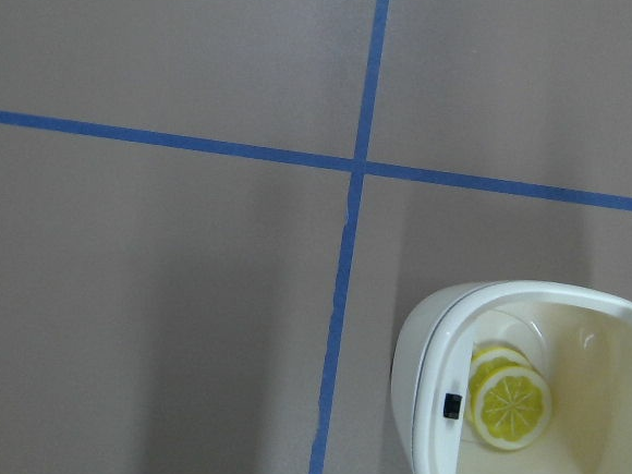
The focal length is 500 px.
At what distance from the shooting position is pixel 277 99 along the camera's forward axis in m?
0.392

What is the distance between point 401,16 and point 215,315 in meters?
0.275

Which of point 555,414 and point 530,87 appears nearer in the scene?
point 555,414

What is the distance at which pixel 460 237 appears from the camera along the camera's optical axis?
38.1 cm

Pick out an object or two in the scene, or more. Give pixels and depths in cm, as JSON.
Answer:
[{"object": "cream bin", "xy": [433, 336], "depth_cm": 24.8}]

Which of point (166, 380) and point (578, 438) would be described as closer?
point (578, 438)

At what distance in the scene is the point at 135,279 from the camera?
383 mm

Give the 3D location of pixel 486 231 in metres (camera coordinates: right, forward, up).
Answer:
(0.130, 0.381, 0.004)

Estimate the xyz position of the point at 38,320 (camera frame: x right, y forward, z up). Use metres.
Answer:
(-0.208, 0.382, -0.063)

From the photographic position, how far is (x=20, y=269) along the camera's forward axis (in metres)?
0.385

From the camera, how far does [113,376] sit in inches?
14.87

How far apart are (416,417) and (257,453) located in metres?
0.172

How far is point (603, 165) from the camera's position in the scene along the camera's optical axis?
0.383m

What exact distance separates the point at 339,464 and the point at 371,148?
0.236 metres

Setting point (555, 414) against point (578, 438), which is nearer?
point (578, 438)

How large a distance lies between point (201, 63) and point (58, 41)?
4.55 inches

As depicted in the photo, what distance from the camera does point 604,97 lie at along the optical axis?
0.387 meters

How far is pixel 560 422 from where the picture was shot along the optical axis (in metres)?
0.358
